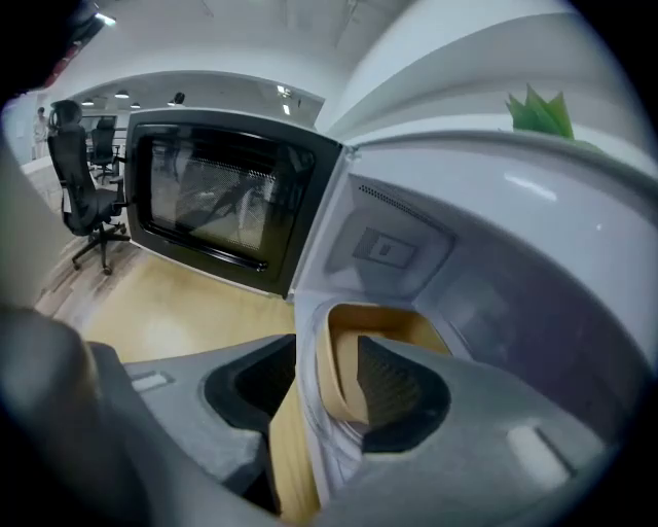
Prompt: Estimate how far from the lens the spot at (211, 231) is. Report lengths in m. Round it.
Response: 0.22 metres

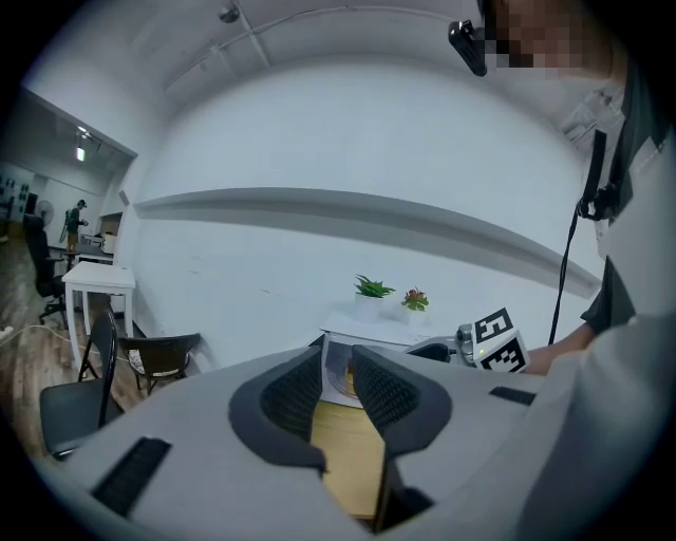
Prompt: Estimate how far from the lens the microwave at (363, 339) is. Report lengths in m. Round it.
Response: 0.40 metres

